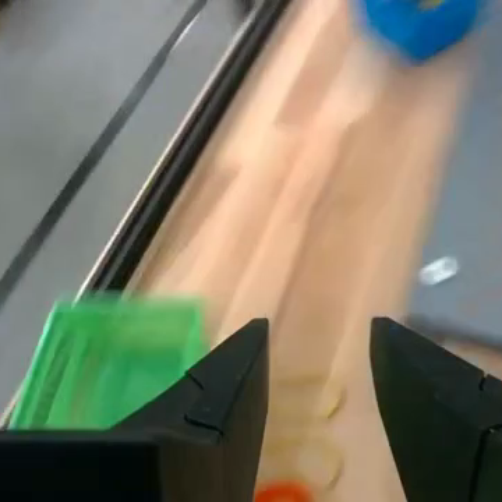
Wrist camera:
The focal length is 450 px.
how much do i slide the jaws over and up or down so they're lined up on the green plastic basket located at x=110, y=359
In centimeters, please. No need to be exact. Left by 14 centimetres and down by 13 centimetres
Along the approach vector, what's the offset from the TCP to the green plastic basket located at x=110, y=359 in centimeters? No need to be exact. About 20 centimetres
